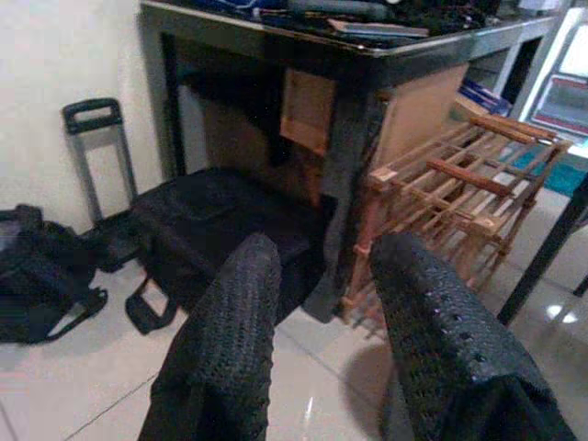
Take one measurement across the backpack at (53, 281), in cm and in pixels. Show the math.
True size ~ 28.9 cm
Opposite edges: (53, 222), (53, 340)
Apparent size = 340 - 222 = 118 px
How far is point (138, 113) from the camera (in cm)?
112.5
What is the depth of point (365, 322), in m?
1.008
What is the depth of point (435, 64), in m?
0.790
